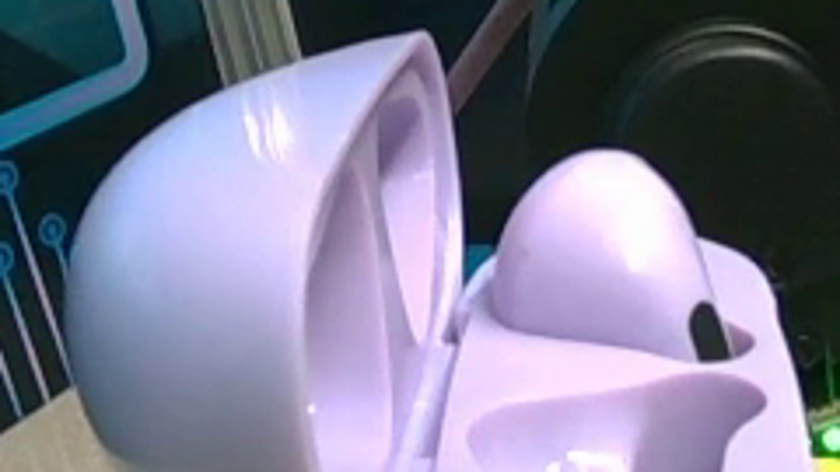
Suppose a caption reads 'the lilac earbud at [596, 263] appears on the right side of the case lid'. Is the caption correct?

yes

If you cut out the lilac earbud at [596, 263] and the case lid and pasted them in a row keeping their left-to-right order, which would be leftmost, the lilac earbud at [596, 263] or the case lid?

the case lid

